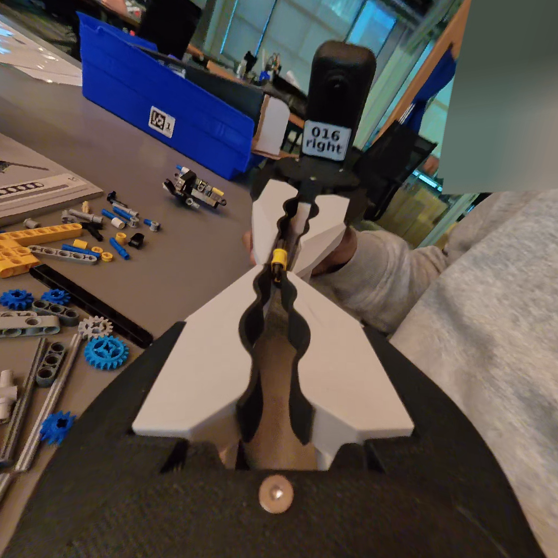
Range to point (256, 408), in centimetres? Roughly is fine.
Roughly 7 centimetres.
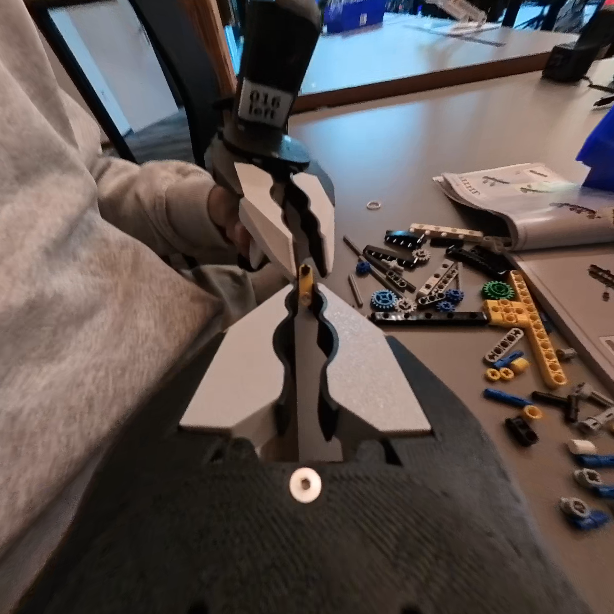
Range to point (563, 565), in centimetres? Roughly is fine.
Roughly 12 centimetres.
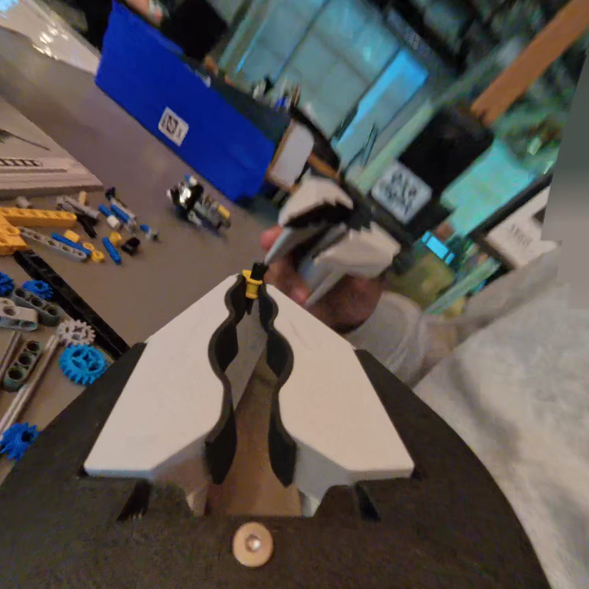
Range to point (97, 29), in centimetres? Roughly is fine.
Roughly 217 centimetres.
